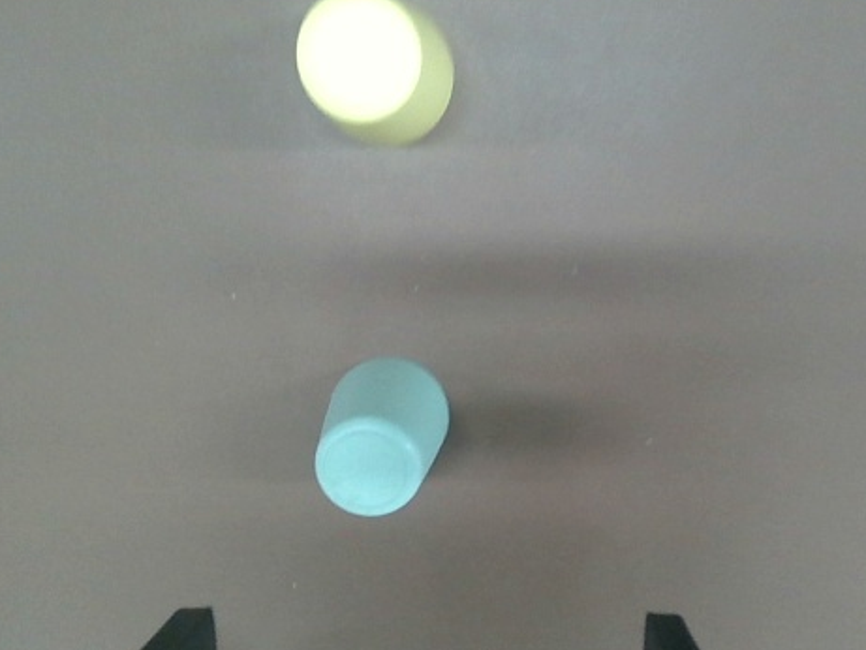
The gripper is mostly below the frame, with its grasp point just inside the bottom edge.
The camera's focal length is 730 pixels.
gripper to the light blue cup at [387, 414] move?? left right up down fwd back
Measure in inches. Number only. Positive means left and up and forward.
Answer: [+1.5, +0.4, +8.7]
